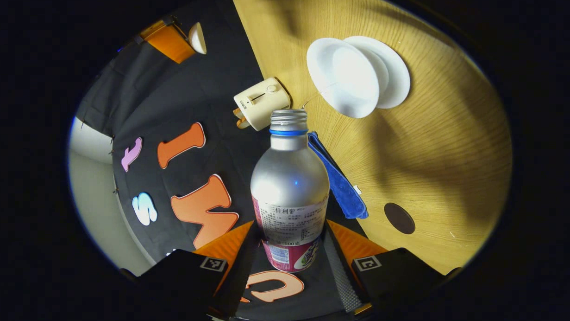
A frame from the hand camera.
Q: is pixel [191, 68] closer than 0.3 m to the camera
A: no
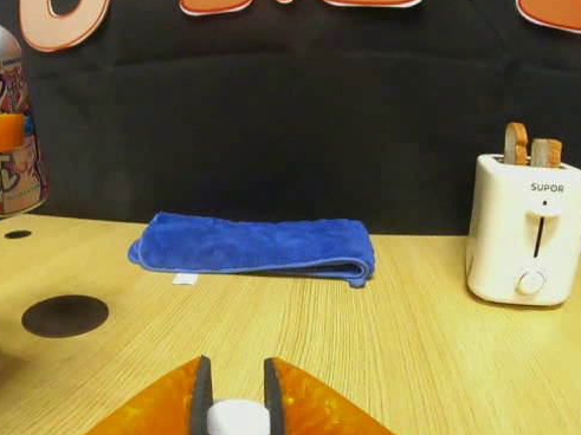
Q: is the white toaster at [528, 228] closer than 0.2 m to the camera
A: no
